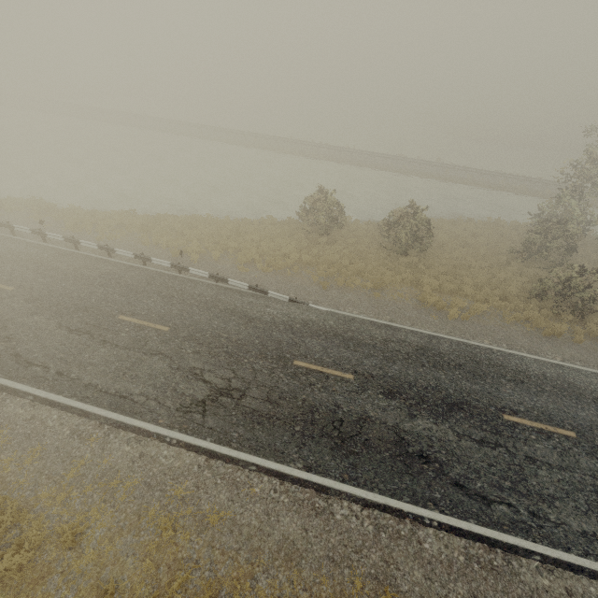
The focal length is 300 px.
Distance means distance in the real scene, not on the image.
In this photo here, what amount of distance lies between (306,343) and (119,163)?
30092mm

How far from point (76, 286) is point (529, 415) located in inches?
739

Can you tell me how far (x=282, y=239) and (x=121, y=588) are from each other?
1628 cm

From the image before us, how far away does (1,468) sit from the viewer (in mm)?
7891

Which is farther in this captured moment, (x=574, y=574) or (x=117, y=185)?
(x=117, y=185)

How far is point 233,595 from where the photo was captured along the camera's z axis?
20.9 ft

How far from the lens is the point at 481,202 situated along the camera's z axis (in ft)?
98.2

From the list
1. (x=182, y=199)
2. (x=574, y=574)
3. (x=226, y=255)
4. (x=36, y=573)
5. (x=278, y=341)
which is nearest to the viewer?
(x=36, y=573)

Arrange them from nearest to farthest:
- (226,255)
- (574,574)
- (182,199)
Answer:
(574,574) → (226,255) → (182,199)

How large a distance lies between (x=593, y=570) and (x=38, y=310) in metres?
19.3

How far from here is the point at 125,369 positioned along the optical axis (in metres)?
10.3

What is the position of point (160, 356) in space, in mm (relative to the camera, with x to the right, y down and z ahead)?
(-5032, 2084, 10844)

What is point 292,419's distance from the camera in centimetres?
945

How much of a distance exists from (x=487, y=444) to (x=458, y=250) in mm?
13907

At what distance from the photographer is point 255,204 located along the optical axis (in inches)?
969

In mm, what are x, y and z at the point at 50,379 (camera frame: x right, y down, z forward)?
(-8141, 2652, 9812)

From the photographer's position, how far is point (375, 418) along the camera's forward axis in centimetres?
970

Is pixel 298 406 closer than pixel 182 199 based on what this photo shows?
Yes

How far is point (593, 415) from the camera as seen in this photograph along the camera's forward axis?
34.6 feet

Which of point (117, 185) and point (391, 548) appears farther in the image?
point (117, 185)
